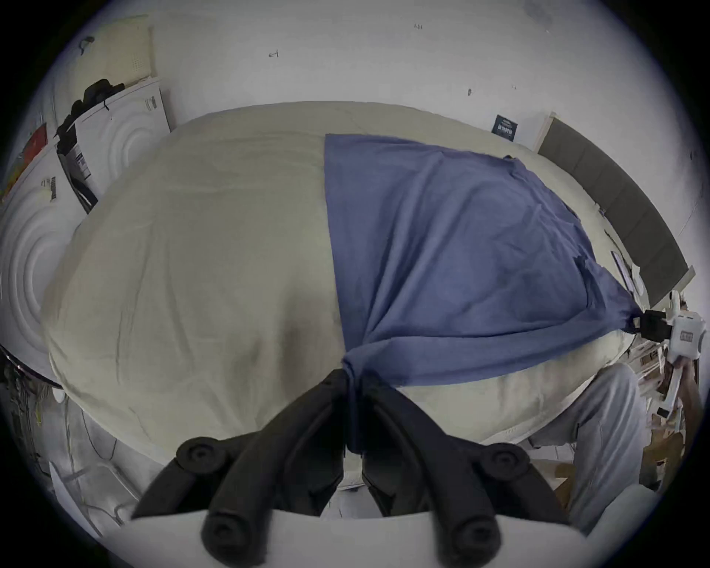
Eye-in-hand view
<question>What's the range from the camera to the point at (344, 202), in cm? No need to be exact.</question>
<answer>Approximately 23 cm.</answer>
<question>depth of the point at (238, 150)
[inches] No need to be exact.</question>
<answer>I'd estimate 12 in.</answer>
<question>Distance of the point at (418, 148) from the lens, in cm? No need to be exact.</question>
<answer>Around 34 cm.</answer>
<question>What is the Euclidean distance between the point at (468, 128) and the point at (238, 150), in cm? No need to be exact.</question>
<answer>About 90 cm, straight-line.</answer>
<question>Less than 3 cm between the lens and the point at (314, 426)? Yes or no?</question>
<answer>No.</answer>
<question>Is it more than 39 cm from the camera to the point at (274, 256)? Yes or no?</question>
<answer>No.</answer>
